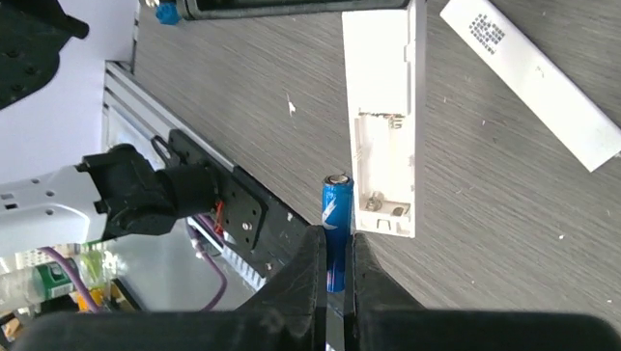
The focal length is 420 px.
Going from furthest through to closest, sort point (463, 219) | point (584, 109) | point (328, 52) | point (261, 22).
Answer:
point (261, 22) > point (328, 52) > point (463, 219) > point (584, 109)

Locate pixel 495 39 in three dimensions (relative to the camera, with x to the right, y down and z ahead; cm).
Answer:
(12.6, -9.3, 27.4)

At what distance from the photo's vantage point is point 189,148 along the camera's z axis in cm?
55.4

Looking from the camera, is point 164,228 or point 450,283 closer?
point 450,283

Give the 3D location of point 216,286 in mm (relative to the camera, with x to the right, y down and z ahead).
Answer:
(-127, 154, 583)

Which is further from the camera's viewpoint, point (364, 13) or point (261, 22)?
point (261, 22)

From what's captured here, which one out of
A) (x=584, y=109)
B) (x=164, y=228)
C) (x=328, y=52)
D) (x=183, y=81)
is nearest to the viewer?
(x=584, y=109)

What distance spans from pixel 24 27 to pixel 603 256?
1.160 feet

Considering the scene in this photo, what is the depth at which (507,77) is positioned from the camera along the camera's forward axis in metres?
0.274

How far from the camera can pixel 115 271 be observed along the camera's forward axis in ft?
2.716

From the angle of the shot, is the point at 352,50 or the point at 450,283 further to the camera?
the point at 450,283

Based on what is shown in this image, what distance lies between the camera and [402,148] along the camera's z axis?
17.4cm

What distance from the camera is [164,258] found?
2.231 ft

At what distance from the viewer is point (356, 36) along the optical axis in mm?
162

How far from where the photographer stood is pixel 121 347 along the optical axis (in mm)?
33

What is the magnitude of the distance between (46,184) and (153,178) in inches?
3.66

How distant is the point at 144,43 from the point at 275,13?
0.516 m

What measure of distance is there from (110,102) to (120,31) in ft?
0.375

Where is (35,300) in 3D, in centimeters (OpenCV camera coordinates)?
(-46.6, 21.4, 74.3)

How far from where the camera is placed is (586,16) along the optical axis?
0.238 m

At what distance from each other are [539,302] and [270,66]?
0.328m

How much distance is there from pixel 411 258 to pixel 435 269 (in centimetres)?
2.3

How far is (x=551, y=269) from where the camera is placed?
0.897 feet
